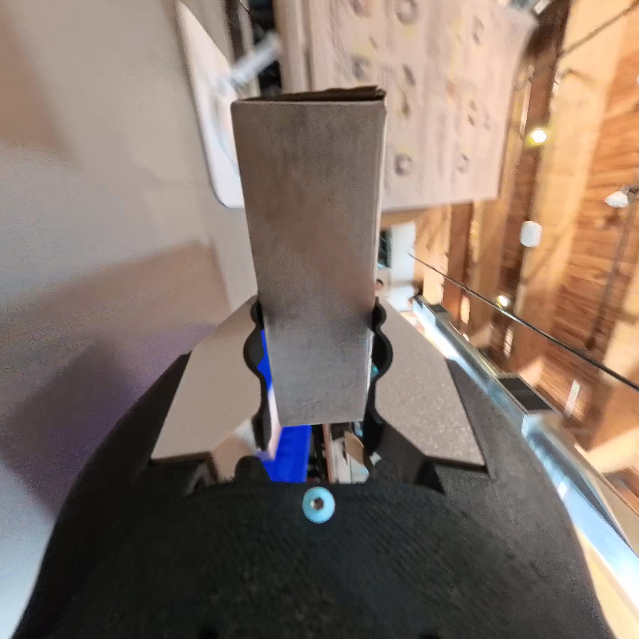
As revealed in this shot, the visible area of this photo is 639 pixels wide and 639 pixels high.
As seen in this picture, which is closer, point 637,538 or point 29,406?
point 29,406

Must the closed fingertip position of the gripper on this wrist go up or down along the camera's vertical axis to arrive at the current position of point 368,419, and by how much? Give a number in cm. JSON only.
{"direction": "down", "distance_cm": 4.3}

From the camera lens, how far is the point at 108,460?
0.060 m

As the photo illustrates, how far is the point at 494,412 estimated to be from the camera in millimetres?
72

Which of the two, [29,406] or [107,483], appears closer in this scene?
[107,483]

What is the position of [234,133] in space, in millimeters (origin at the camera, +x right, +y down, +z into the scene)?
(-29, -64, 92)

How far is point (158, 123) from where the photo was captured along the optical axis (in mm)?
270

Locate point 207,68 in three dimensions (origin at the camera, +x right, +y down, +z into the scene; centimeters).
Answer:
(-15.7, -35.2, 37.5)

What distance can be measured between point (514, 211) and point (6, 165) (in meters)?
5.038

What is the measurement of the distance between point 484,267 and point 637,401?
102.71 inches

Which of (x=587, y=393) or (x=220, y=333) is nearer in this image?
(x=220, y=333)

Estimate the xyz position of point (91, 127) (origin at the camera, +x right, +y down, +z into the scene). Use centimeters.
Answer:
(-16.5, -13.9, 19.3)

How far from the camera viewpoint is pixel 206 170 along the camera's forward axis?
36.7 cm

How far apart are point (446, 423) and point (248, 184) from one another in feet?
0.331

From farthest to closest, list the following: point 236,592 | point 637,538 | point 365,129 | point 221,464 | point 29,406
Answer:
point 637,538
point 29,406
point 365,129
point 221,464
point 236,592

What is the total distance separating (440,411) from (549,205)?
3945 mm

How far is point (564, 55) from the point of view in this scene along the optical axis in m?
2.498

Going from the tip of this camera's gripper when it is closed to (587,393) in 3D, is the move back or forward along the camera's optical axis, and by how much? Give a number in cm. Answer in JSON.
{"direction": "forward", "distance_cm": 274.9}

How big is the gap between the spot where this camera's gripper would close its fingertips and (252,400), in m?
0.088

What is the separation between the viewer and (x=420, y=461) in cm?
6.3

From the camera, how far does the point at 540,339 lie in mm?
3427

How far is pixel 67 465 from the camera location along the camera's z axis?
6.48 inches

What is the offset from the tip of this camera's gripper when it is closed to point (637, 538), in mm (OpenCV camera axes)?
(2056, 1433, 1580)

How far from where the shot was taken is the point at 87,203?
187 mm

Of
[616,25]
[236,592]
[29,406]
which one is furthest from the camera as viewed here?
[616,25]

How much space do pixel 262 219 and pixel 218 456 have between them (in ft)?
0.270

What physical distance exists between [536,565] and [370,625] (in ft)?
0.099
